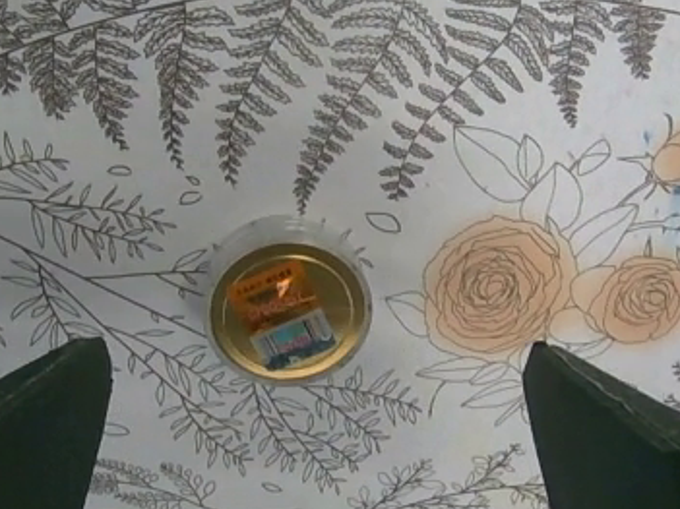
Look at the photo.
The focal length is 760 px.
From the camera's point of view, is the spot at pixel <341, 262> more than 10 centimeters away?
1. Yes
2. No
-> 1
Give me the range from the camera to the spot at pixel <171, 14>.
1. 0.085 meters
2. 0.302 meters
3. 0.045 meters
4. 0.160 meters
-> 4
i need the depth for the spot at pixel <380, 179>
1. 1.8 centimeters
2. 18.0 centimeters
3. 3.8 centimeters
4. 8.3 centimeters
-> 2
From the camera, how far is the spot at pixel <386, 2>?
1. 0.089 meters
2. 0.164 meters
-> 2
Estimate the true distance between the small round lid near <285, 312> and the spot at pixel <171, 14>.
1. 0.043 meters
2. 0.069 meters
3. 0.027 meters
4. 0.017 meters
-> 2
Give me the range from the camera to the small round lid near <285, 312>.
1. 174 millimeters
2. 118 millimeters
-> 1
